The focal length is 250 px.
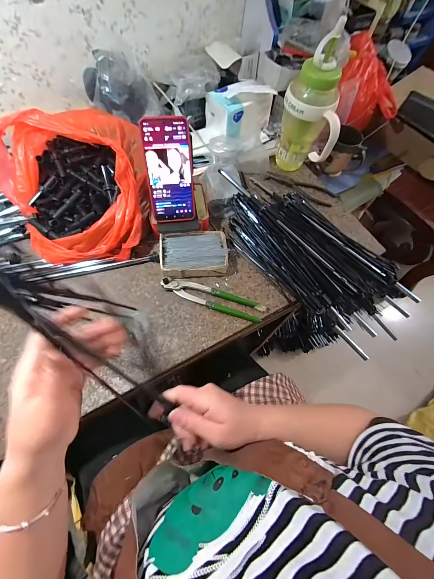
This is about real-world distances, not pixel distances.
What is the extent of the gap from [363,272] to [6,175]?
69.6cm

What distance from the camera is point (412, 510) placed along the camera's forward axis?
0.611 feet

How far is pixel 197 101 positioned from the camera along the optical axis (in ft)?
2.030

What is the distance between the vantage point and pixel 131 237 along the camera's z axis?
0.471 m

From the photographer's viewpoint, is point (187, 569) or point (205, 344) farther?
point (205, 344)

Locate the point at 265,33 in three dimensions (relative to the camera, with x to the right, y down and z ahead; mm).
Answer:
(116, -618, 609)

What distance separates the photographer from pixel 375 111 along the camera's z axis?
69.2cm

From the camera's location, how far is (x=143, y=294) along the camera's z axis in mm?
477

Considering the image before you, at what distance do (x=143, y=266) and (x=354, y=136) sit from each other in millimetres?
609

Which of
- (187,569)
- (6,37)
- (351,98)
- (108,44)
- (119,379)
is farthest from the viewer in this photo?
(351,98)

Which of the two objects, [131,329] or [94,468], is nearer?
[131,329]

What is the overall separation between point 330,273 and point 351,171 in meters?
0.431

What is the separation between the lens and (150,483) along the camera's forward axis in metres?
0.276

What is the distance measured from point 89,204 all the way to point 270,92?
49.8 cm

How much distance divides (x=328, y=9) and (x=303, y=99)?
367 millimetres

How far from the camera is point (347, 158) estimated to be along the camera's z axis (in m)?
0.696

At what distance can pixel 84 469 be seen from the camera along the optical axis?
1.668 ft

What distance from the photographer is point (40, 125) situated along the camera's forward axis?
0.435 metres

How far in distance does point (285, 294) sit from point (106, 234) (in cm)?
35.7

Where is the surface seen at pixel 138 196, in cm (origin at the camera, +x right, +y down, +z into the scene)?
(-14.9, -17.7, 47.7)

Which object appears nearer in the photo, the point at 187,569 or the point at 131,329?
the point at 187,569

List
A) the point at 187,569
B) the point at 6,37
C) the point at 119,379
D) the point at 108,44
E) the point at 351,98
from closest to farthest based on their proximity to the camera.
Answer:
the point at 187,569
the point at 119,379
the point at 6,37
the point at 108,44
the point at 351,98

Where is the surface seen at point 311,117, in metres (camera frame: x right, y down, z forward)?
(0.191, -0.345, 0.508)
